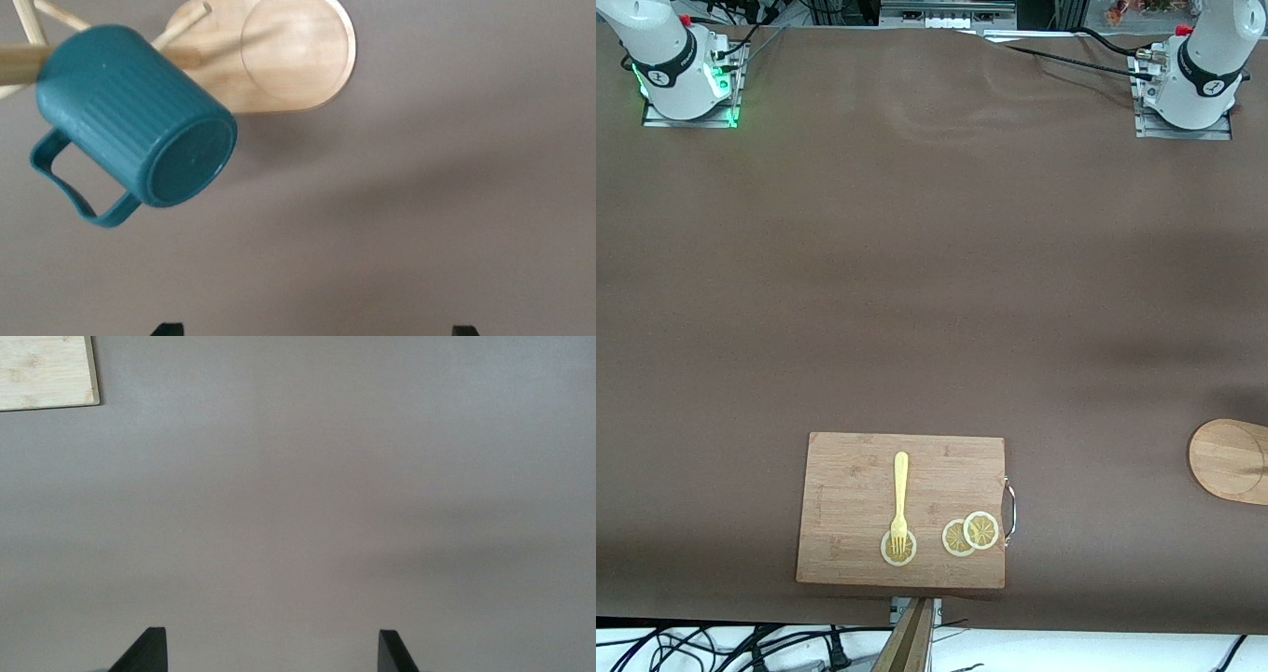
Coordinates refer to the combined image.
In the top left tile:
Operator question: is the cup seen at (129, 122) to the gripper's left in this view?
yep

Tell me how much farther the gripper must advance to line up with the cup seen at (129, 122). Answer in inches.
4.0 in

